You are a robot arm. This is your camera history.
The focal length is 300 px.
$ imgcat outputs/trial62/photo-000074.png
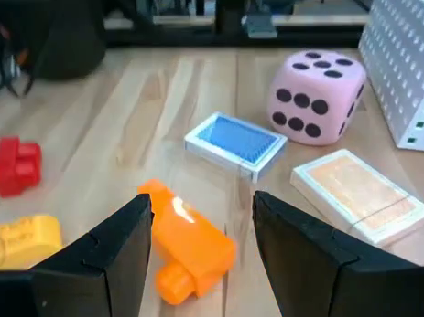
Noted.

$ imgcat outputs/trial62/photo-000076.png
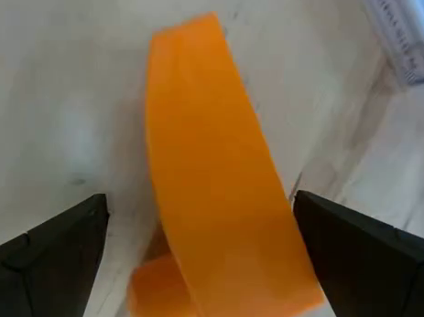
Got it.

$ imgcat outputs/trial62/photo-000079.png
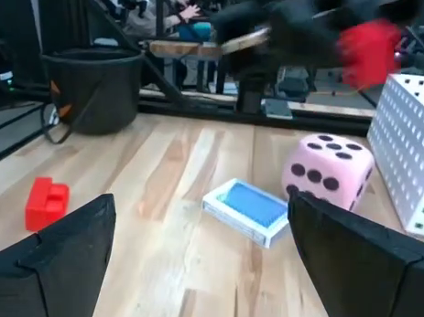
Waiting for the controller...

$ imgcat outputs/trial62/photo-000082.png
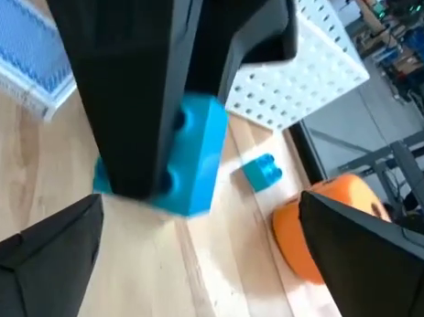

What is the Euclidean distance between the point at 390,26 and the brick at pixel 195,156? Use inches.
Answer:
about 120.1in
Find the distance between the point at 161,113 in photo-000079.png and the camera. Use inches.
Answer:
about 25.0in
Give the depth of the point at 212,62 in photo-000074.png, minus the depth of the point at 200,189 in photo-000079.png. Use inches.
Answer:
4.6in
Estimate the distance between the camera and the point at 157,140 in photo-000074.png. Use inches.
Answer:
about 13.8in
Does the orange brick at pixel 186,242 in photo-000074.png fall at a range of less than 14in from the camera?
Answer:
yes
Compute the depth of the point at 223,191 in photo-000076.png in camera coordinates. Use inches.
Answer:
about 3.4in
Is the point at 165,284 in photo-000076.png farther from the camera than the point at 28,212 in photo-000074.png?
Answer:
no
